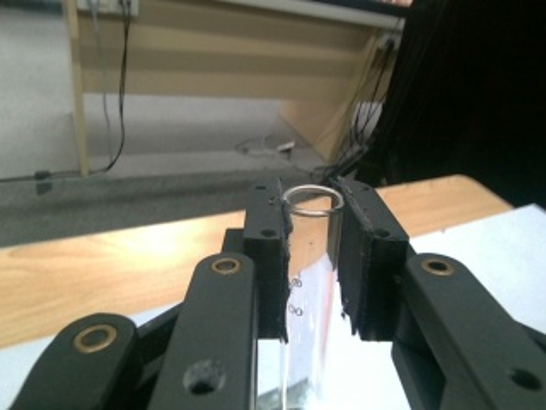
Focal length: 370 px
In camera coordinates, pixel [294, 139] has a depth of 2.05 meters.
In camera coordinates, pixel [125, 216] has a depth of 1.32 meters.
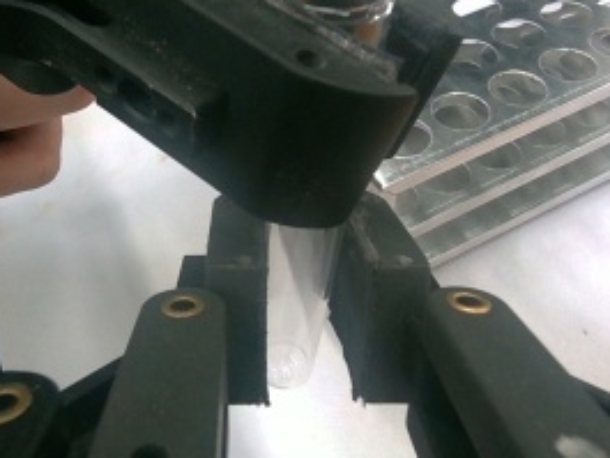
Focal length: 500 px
In camera coordinates, pixel [394, 192] has a depth of 0.16 meters.
In camera coordinates, the metal rack at [553, 86] has a depth of 0.18 meters.
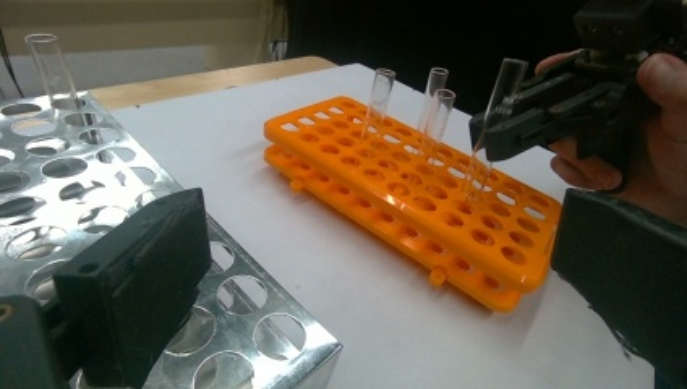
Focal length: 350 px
In camera coordinates, the tilted tube at [496, 106] has a depth of 0.23 meters.
In camera coordinates, the metal rack at [72, 170] has a depth of 0.18 meters.
